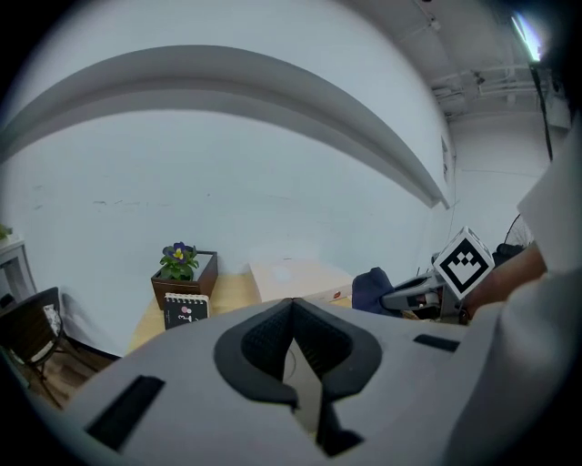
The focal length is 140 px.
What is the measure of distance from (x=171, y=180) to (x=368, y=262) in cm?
108.8

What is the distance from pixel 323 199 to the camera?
0.59 meters

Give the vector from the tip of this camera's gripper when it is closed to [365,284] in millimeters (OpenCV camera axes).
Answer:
(143, 52, 141)

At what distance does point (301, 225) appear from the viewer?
0.57 meters

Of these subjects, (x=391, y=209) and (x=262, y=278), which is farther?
(x=391, y=209)

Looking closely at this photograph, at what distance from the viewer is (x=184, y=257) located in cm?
27.3

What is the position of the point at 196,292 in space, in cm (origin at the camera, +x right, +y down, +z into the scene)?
(-21.5, 13.7, 26.3)

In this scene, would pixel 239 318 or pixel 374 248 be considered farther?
pixel 374 248

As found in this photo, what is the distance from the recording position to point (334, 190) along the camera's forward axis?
60.7 cm

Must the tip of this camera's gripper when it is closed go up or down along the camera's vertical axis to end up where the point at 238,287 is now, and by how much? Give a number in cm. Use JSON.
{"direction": "down", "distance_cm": 13.0}

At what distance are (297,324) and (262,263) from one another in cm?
42.1

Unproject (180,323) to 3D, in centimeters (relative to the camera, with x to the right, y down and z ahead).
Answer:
(-23.7, 19.5, 21.4)

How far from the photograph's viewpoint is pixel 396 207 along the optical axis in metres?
0.86

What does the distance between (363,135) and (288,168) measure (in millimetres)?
507

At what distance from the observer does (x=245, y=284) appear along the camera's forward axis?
1.474 ft

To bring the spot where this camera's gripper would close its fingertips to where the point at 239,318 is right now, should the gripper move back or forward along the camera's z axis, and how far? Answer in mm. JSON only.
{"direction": "back", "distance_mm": 35}

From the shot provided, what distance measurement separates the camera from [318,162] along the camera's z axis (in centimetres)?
54.8

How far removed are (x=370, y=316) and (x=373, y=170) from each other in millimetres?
862

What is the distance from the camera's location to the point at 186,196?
1.266 feet

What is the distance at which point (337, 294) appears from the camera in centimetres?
40.0

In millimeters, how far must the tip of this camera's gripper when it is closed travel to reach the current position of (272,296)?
241

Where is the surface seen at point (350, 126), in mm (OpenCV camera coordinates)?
(301, -542, 561)

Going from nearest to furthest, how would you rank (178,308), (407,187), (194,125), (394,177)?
1. (178,308)
2. (194,125)
3. (394,177)
4. (407,187)

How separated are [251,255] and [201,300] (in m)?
0.28

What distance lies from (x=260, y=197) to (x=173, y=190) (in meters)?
0.30

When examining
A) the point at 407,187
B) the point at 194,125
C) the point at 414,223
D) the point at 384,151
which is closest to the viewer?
the point at 194,125
